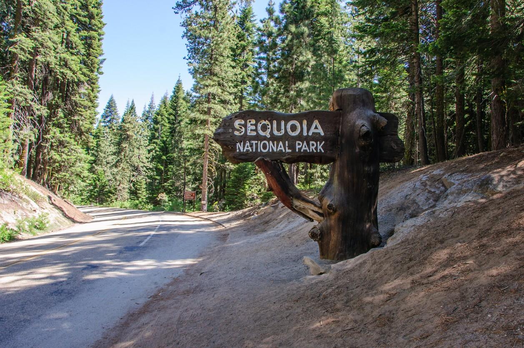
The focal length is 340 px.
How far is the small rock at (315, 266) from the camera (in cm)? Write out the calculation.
Opposite edges: (303, 258), (323, 273)
Actual size: about 39.7 cm
Size in the image = sqrt((323 - 303)^2 + (273 - 258)^2) = 25 px
Depth = focal length * actual size / size in the image = 340 * 39.7 / 25 = 539.9 cm
